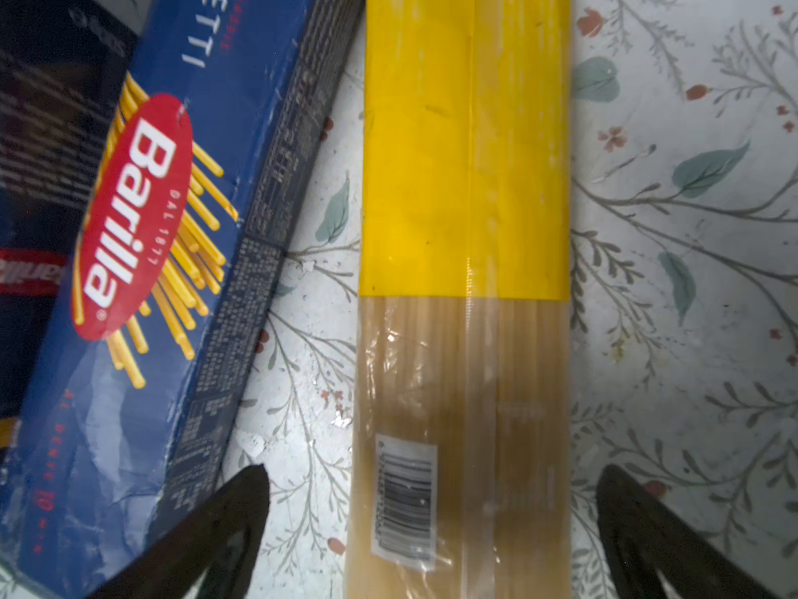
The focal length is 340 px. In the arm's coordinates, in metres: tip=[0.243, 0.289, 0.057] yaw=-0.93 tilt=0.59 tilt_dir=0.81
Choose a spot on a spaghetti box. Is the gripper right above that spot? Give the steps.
Spaghetti box: pixel (168, 281)
Spot straight below the gripper: (435, 455)
Error right in the image ≈ -0.093 m
Error up in the image ≈ 0.057 m
Image right, in the arm's axes = (cos(yaw), sin(yaw)) = (cos(-0.93), sin(-0.93)) = (0.598, -0.802)
Image up, in the arm's axes = (-sin(yaw), cos(yaw)) = (0.802, 0.598)
Move = error right * image right + error up * image up = -0.093 * (0.598, -0.802) + 0.057 * (0.802, 0.598) = (-0.010, 0.109) m
New position = tip + move = (0.243, 0.289) + (-0.010, 0.109) = (0.233, 0.398) m
Length of the move = sqrt((-0.010)^2 + 0.109^2) = 0.109 m
Lined up (within 0.02 m)? 0.109 >= 0.02, so no
